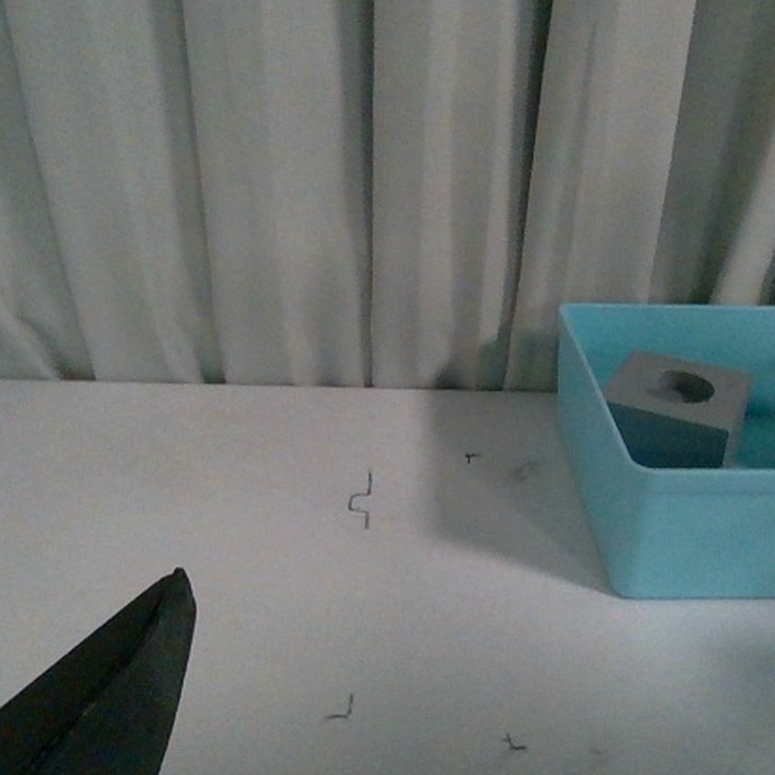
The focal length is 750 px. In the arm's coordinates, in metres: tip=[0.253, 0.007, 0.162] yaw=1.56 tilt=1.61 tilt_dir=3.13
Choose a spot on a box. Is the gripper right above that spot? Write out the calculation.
Box: at (755, 526)
Going straight down, the gripper lands: below the picture
Error right in the picture ≈ 0.189 m
Error up in the picture ≈ 0.264 m
Picture right, in the arm's axes = (cos(yaw), sin(yaw)) = (cos(1.56), sin(1.56)) = (0.011, 1.000)
Picture up, in the arm's axes = (-sin(yaw), cos(yaw)) = (-1.000, 0.011)
Move = error right * picture right + error up * picture up = 0.189 * (0.011, 1.000) + 0.264 * (-1.000, 0.011) = (-0.262, 0.192) m
New position = tip + move = (0.253, 0.007) + (-0.262, 0.192) = (-0.009, 0.199) m
Length of the move = sqrt((-0.262)^2 + 0.192^2) = 0.325 m
Lined up (within 0.02 m)? 0.325 >= 0.02, so no
